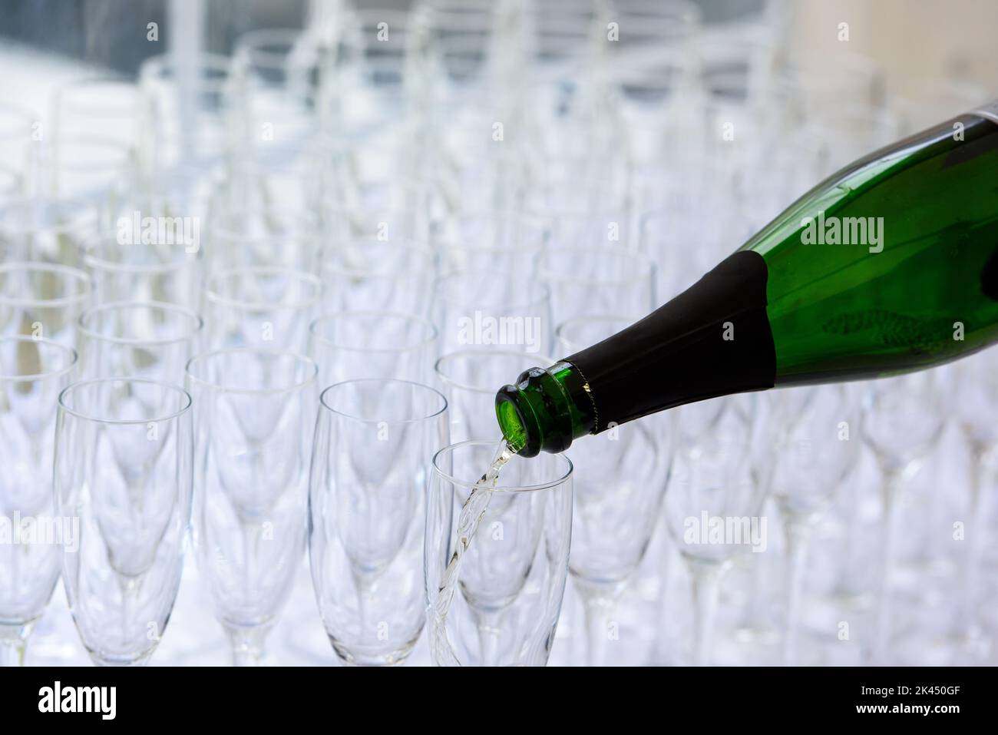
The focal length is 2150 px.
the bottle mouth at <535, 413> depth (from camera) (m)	0.755
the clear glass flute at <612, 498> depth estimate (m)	0.839
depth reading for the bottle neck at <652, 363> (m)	0.803
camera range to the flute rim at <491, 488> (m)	0.732
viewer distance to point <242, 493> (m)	0.773
